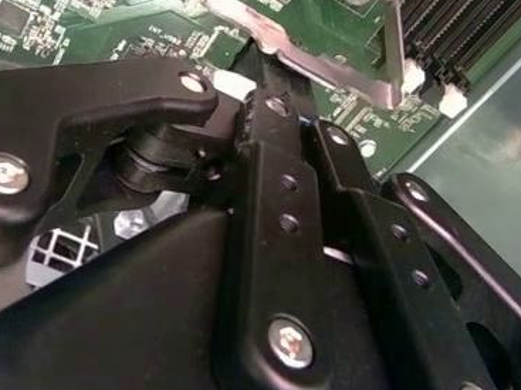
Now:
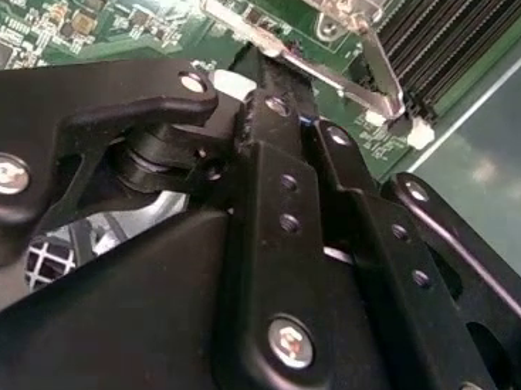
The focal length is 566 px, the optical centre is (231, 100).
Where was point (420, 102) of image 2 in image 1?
[452, 69]
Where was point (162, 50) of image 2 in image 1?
[185, 14]
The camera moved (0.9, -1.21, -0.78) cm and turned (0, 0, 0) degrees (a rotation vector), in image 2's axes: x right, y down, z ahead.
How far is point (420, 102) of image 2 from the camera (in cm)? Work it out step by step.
In image 1: (452, 69)
Lens distortion: small
Without the rotation = (452, 69) rotated by (0, 0, 0) degrees = (452, 69)
Parallax in y = 69 - 102 = -33 px
Pixels from centre = 69 - 100 = -31 px
Depth = (focal length · move down - pixels from centre · move ahead) / parallax = (566 · (-1.21) - (-31) · (-0.78)) / (-33) = (-684.86 - 24.18) / (-33) = -709.04 / (-33) = 21.5 cm
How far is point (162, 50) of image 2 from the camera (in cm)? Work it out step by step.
In image 1: (185, 14)
Lens distortion: small
Without the rotation = (185, 14) rotated by (0, 0, 0) degrees = (185, 14)
Parallax in y = 14 - 50 = -36 px
Pixels from centre = 14 - 100 = -86 px
Depth = (focal length · move down - pixels from centre · move ahead) / parallax = (566 · (-1.21) - (-86) · (-0.78)) / (-36) = (-684.86 - 67.08) / (-36) = -751.94 / (-36) = 20.9 cm
